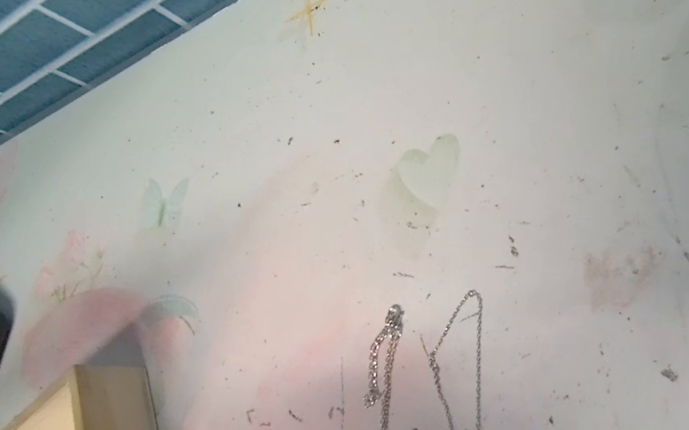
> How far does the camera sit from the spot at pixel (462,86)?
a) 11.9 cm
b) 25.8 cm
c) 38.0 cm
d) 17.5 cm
b)
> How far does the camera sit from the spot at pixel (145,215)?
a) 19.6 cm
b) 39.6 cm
b)
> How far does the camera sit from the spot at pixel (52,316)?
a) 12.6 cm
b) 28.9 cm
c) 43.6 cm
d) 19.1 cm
c)
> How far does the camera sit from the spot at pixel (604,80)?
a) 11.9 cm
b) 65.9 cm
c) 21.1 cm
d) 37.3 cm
c)
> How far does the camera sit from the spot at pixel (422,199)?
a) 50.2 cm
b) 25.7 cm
b)
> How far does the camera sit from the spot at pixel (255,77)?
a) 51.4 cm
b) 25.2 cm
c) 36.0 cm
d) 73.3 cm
c)
